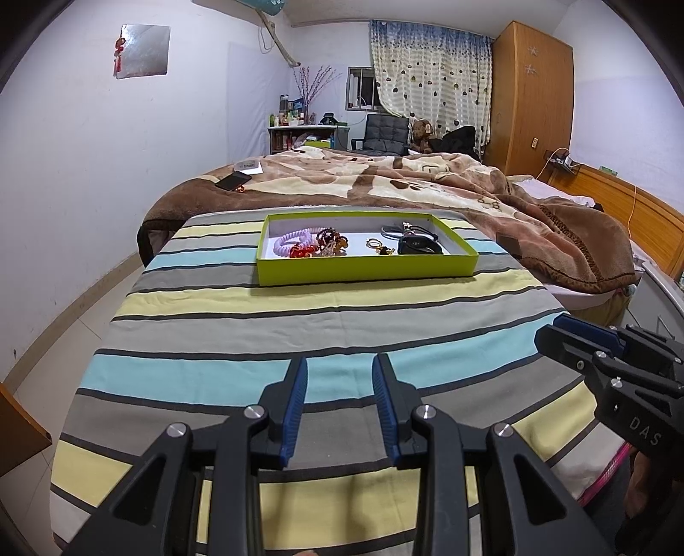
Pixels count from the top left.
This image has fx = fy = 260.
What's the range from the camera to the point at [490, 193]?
111.3 cm
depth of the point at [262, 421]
7.4 cm
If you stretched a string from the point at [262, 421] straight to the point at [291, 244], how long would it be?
32.3 cm
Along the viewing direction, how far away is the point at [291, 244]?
37.4 cm
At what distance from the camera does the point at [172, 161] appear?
131.1 cm
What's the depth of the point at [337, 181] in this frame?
93.8 cm
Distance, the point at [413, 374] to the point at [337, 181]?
89.2 cm
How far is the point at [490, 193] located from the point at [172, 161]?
191.4 cm
